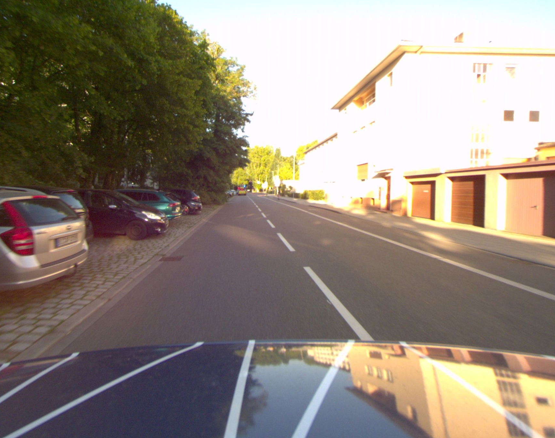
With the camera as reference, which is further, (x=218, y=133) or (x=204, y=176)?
(x=204, y=176)

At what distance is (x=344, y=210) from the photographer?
84.1ft

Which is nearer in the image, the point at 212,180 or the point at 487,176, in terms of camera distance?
the point at 487,176

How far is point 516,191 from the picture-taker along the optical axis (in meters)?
12.1

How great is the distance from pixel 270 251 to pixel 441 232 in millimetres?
9168

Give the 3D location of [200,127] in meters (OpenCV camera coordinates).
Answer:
(-4.33, -5.03, 15.40)

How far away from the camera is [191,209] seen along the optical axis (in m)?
16.3

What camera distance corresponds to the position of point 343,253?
8255 millimetres

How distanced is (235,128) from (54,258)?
24867 mm

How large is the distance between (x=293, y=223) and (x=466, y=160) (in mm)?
12414

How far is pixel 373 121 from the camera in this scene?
2282 centimetres

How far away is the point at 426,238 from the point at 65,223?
11886 millimetres

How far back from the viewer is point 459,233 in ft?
44.2

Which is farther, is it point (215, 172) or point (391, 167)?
point (215, 172)

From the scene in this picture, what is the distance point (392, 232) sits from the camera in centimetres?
1396

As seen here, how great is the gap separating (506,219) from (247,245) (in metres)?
10.5

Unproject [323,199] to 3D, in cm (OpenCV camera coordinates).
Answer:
(596, -279, 4082)

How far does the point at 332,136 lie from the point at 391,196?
151 feet

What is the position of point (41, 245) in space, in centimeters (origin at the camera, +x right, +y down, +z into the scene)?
(-306, 35, 356)

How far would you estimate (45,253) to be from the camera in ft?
12.0

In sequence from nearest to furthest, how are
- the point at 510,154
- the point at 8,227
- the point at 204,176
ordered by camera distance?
the point at 8,227 → the point at 510,154 → the point at 204,176

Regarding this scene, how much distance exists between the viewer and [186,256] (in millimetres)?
7608

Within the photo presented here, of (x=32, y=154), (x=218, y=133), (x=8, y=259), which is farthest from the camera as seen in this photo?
(x=218, y=133)
